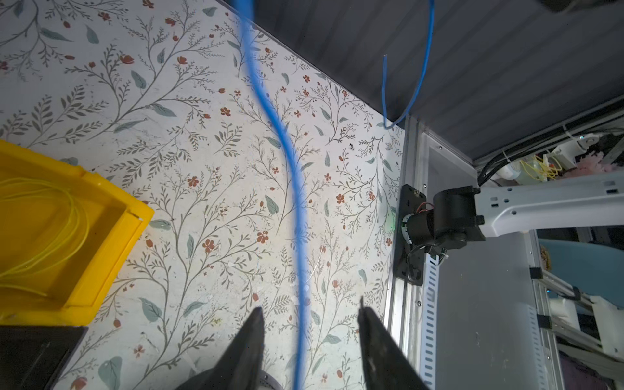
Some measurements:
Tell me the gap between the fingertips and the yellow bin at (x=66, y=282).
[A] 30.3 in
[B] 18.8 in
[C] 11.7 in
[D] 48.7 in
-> C
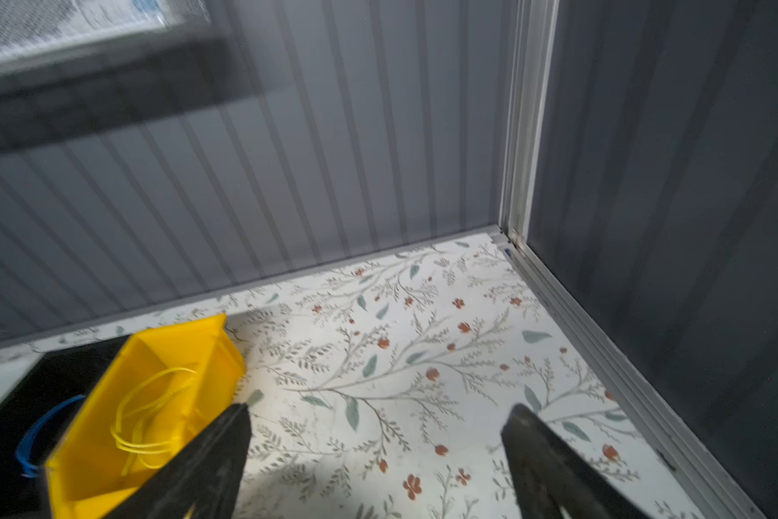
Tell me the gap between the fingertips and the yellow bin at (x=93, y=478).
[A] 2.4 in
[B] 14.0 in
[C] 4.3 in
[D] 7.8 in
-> B
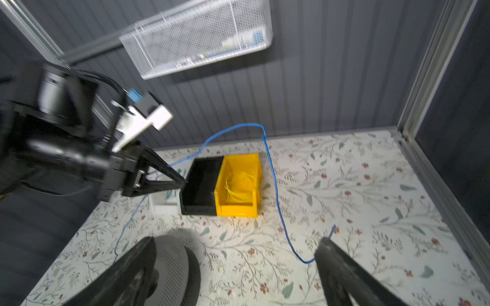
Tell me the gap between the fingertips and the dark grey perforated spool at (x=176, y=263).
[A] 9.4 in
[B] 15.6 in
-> B
